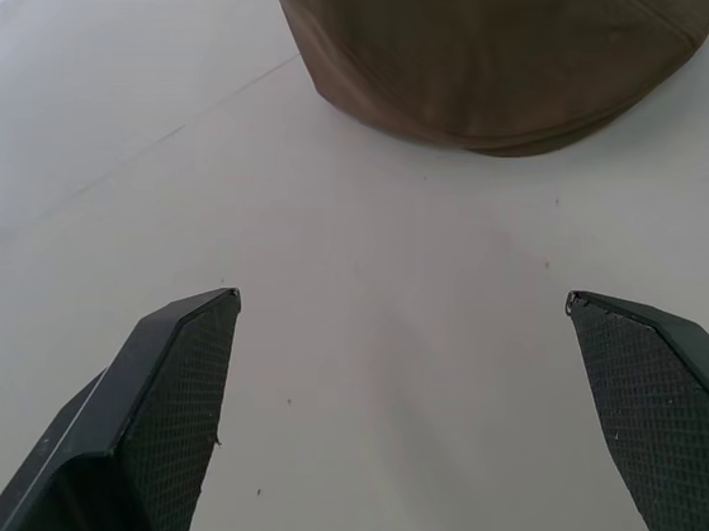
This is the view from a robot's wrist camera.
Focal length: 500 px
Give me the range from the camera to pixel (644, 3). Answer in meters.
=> around 0.198 meters
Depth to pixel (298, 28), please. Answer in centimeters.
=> around 25.7 centimeters
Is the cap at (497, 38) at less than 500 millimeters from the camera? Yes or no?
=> yes
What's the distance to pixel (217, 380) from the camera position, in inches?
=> around 3.4 inches
